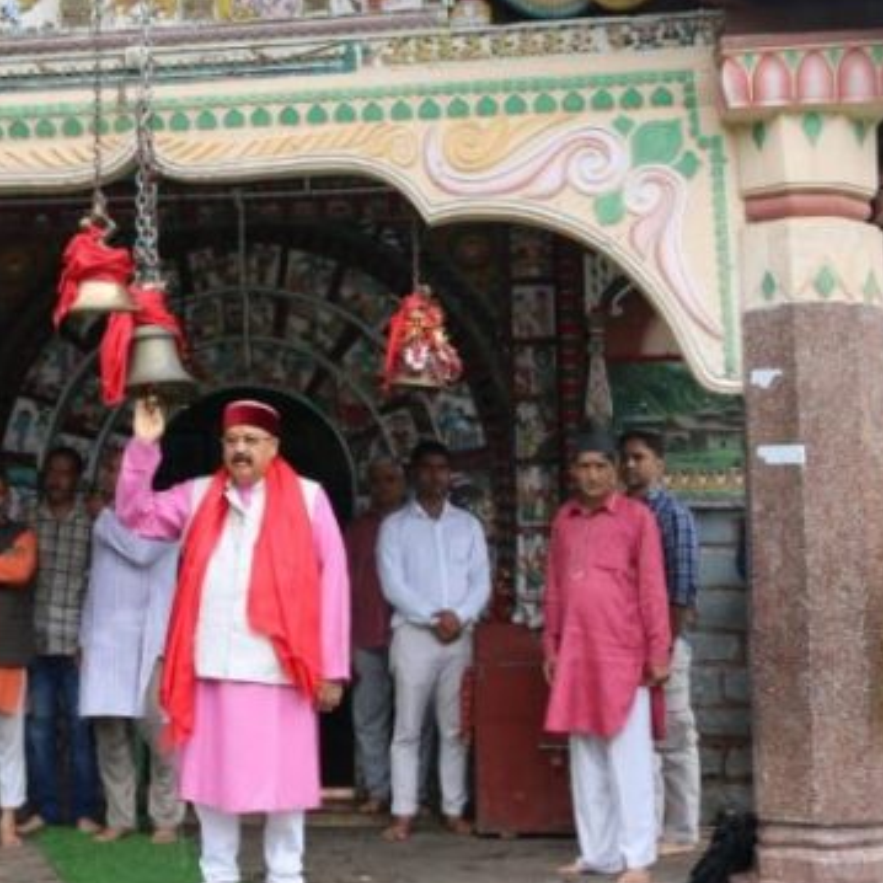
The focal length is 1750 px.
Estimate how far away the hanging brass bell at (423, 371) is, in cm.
745.3
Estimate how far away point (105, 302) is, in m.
6.445
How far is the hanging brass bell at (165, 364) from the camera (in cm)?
627.3
